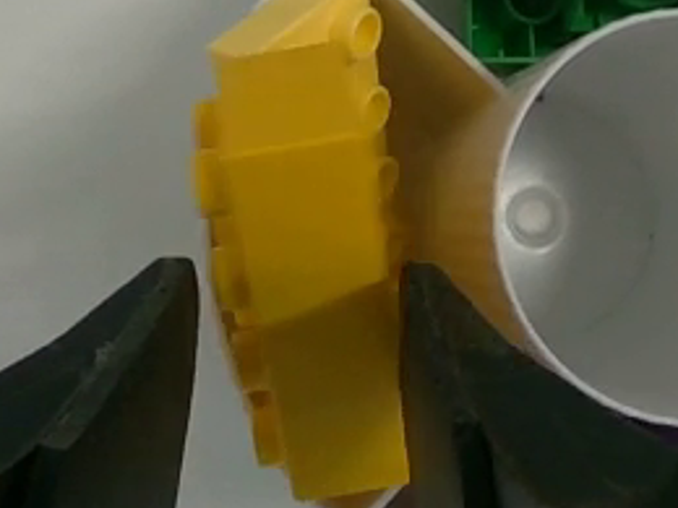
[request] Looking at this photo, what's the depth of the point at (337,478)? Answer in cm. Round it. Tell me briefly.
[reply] Approximately 15 cm.
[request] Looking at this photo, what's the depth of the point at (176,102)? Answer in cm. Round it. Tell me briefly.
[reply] Approximately 26 cm.
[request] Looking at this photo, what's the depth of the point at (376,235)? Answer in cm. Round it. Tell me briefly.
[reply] Approximately 14 cm.
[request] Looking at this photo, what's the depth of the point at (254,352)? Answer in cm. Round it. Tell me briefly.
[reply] Approximately 15 cm.
